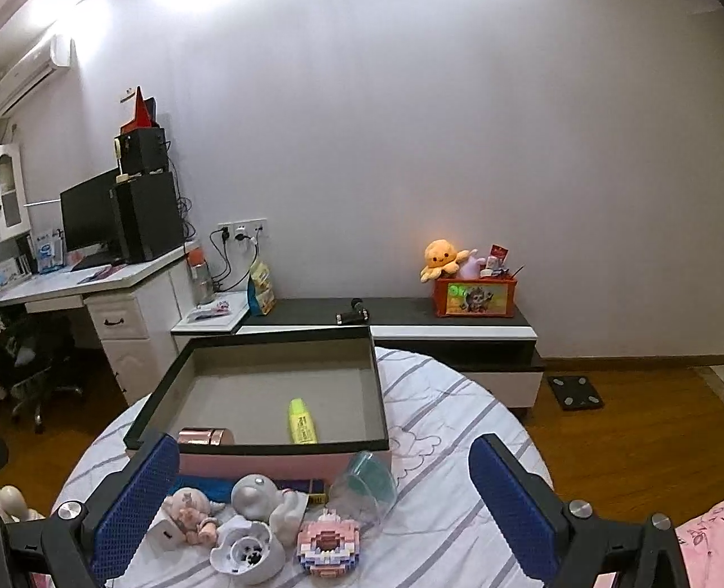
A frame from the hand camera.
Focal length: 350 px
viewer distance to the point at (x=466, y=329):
1.25 m
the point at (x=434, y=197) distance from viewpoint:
1.41 m
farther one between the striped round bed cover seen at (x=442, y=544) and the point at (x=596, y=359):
the point at (x=596, y=359)
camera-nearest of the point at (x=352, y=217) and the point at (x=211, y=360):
the point at (x=211, y=360)
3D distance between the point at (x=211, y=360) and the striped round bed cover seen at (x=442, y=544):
0.42 m
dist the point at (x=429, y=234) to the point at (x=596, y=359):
1.17 m
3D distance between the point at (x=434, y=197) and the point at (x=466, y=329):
0.56 m
